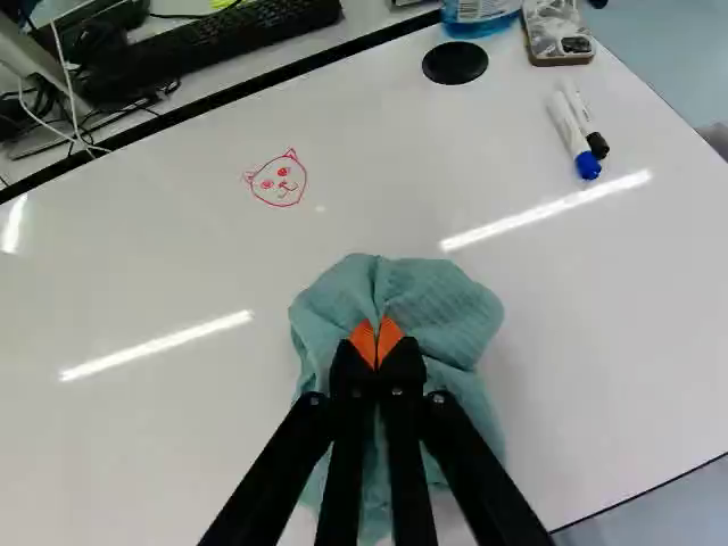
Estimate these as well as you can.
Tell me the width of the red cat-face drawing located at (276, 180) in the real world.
About 0.07 m across.

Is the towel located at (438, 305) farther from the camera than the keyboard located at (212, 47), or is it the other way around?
The keyboard, by depth.

